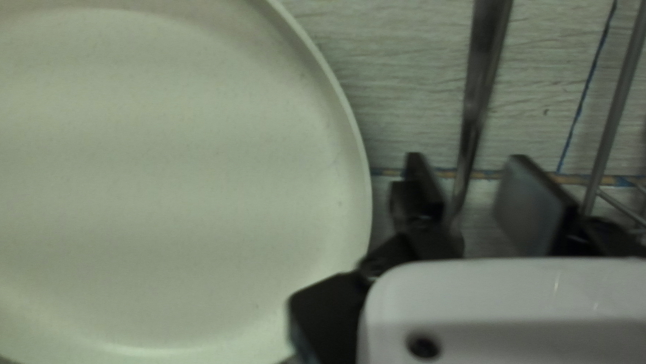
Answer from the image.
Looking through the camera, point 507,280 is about 0.076 metres away.
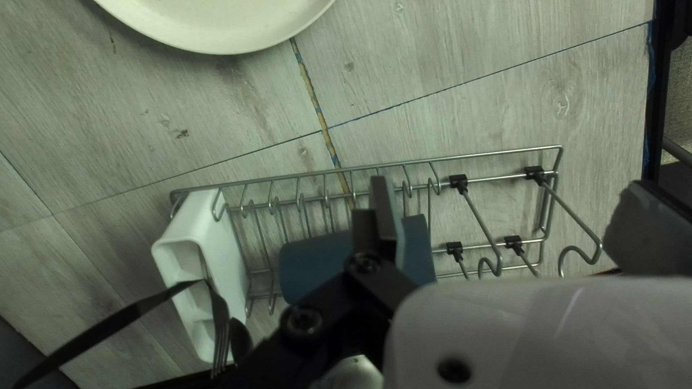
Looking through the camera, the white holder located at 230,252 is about 0.426 metres away.
